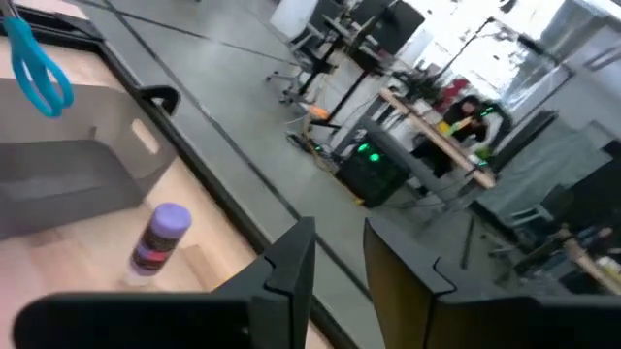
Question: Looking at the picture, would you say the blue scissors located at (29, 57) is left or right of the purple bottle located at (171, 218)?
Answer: Left.

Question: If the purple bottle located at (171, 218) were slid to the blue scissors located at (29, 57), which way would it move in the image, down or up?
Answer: Up.

